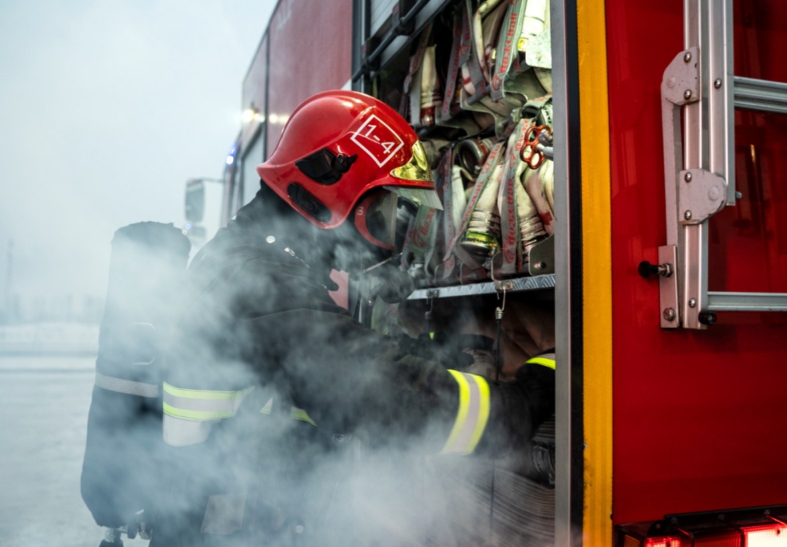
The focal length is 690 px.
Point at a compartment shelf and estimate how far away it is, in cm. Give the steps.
Location: (488, 288)
Opposite edges: (408, 299), (554, 280)
Size in pixels = sqrt((554 - 408)^2 + (299 - 280)^2) = 147 px
Actual size: about 28.2 cm
Depth = focal length * actual size / size in pixels = 690 * 28.2 / 147 = 132.4 cm
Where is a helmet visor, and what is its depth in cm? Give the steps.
Location: (417, 196)
Opposite edges: (382, 186), (442, 203)
Size in pixels = sqrt((442 - 382)^2 + (203 - 186)^2) = 62 px
Actual size: about 11.6 cm
Depth = focal length * actual size / size in pixels = 690 * 11.6 / 62 = 129.1 cm
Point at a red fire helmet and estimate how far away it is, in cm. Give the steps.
Location: (348, 160)
Opposite edges: (270, 155), (430, 169)
Size in pixels = sqrt((430 - 270)^2 + (169 - 155)^2) = 161 px
Actual size: about 29.6 cm
Depth = focal length * actual size / size in pixels = 690 * 29.6 / 161 = 126.9 cm
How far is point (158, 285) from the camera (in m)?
1.317
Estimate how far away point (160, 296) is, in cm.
131.1
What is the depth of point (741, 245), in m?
0.905
